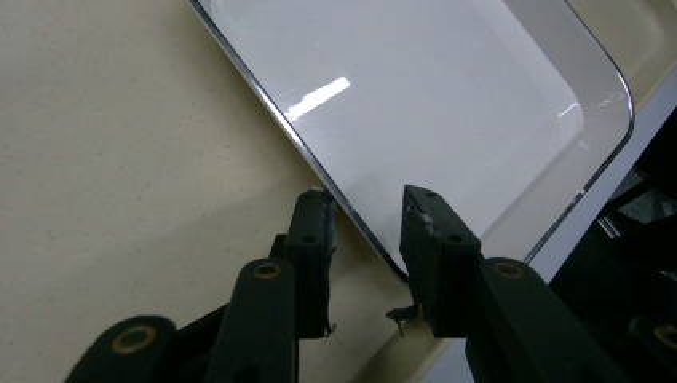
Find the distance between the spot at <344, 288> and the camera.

The spot at <344, 288> sits about 0.110 meters away.

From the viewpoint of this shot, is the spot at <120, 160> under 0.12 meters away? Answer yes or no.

yes

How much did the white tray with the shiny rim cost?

I can't tell what the tray cost from this photo.

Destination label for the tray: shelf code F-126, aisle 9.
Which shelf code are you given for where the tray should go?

The tray should go to shelf code F-126.

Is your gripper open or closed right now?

It's open.

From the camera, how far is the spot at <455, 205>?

About 0.132 meters.

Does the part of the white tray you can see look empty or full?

Empty

